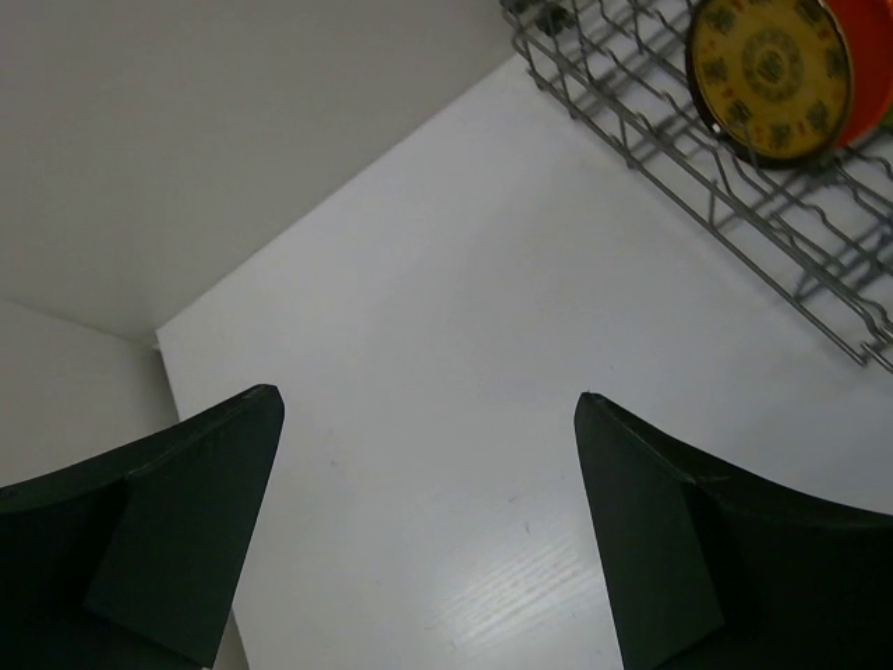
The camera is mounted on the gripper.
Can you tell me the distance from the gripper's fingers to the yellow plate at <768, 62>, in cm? 42.2 cm
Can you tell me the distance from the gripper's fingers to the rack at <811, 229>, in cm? 41.8 cm
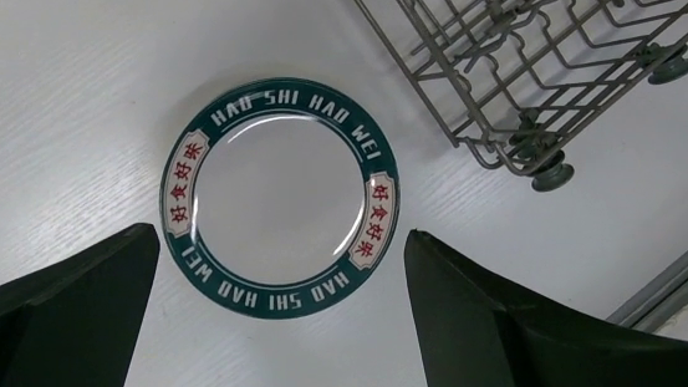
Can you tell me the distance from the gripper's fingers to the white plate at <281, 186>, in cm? 22.4 cm
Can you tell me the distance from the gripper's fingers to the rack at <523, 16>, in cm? 35.2 cm
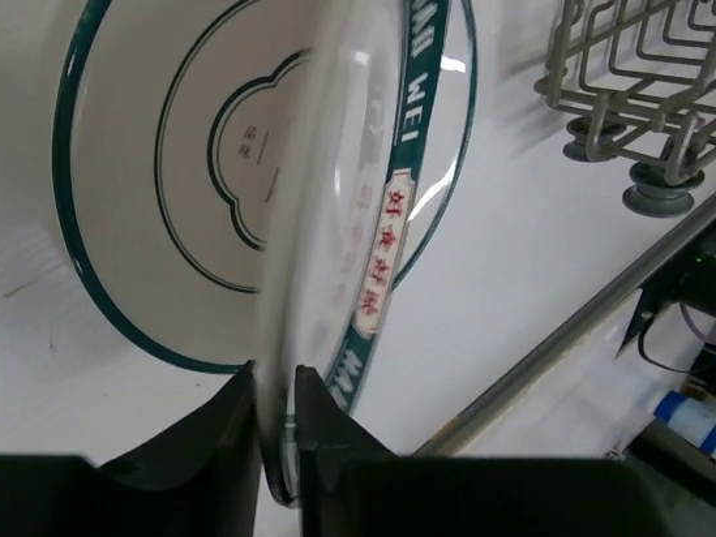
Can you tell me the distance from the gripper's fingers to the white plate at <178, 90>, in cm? 9.4 cm
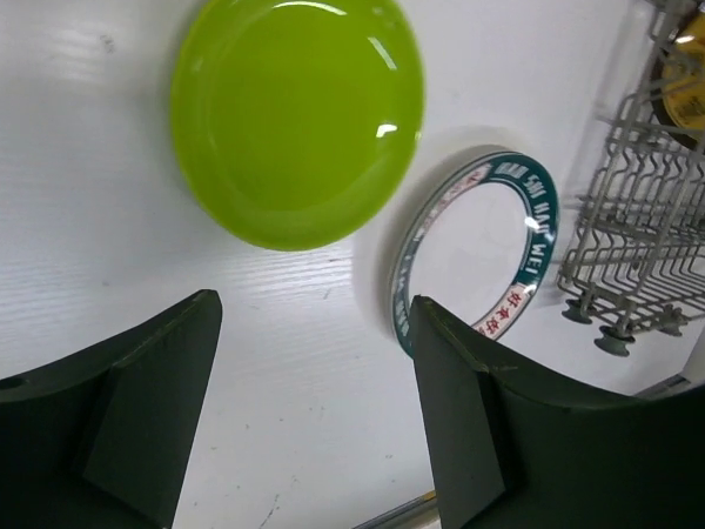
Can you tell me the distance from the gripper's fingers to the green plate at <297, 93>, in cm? 14.0 cm
